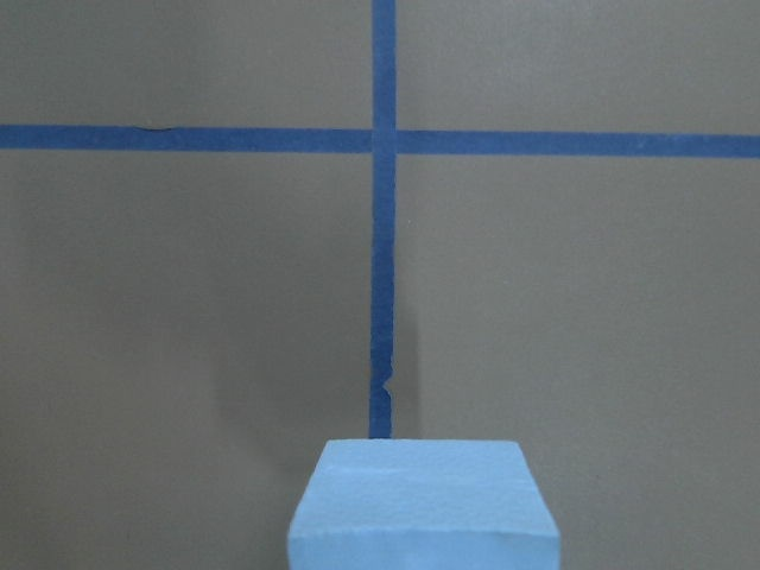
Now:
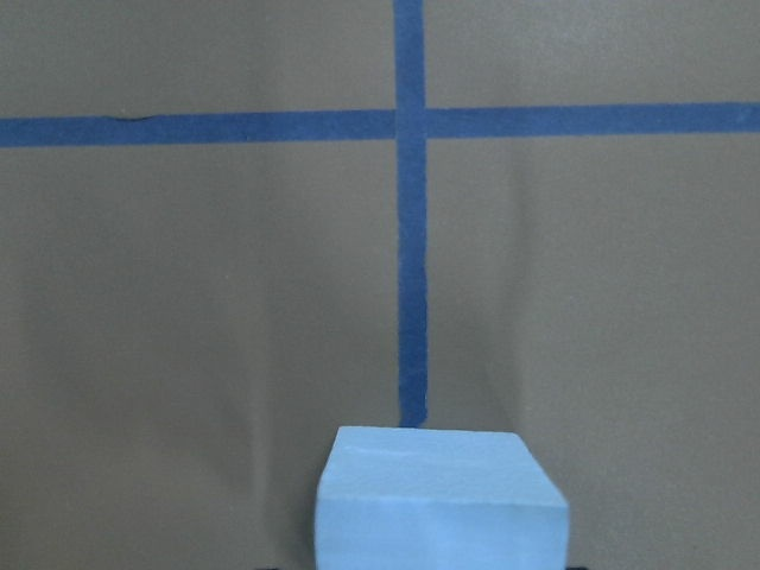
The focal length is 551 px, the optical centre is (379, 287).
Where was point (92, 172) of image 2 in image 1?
[122, 172]
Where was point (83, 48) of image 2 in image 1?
[115, 69]
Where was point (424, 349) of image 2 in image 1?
[391, 321]
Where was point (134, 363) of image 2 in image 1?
[156, 329]
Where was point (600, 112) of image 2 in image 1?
[532, 137]
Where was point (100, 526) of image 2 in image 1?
[126, 461]
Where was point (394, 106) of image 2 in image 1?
[371, 126]
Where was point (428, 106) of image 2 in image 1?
[398, 127]
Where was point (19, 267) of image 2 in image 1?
[59, 249]
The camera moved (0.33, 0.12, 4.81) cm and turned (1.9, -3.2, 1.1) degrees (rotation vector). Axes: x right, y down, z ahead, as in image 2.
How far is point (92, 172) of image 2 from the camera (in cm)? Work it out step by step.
In image 1: (122, 172)
Lens distortion: small
Corrected for the turn = (122, 172) rotated by (-1.9, 3.2, -1.1) degrees = (158, 198)
Parallax in x = 158 - 92 = 66 px
Pixels from centre = 158 - 379 = -221 px
Depth = (focal length * move right - pixels from centre * move ahead) / parallax = (551 * 0.33 - (-221) * 4.81) / 66 = (181.83 - (-1063.01)) / 66 = 1244.84 / 66 = 18.9 cm
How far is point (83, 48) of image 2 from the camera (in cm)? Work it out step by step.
In image 1: (115, 69)
Lens distortion: small
Corrected for the turn = (115, 69) rotated by (-1.9, 3.2, -1.1) degrees = (151, 100)
Parallax in x = 151 - 83 = 68 px
Pixels from centre = 151 - 379 = -228 px
Depth = (focal length * move right - pixels from centre * move ahead) / parallax = (551 * 0.33 - (-228) * 4.81) / 68 = (181.83 - (-1096.68)) / 68 = 1278.51 / 68 = 18.8 cm
